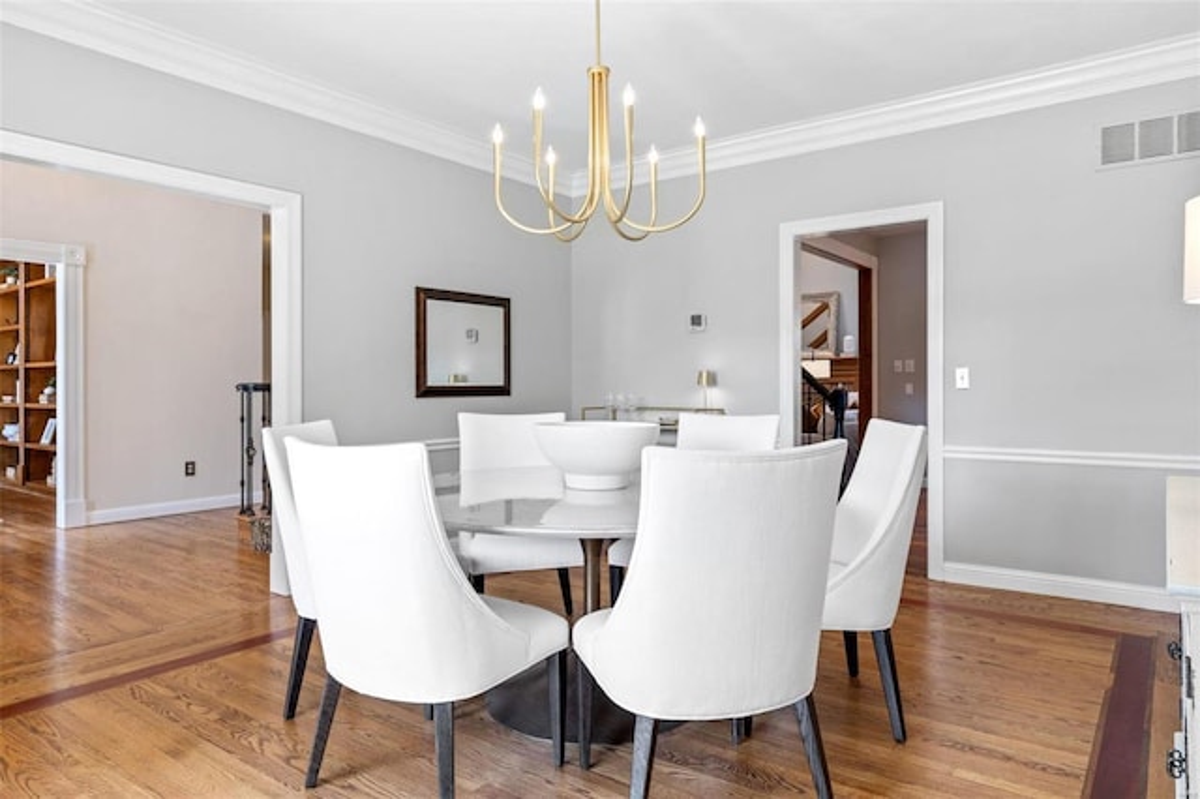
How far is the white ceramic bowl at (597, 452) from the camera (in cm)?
246.7
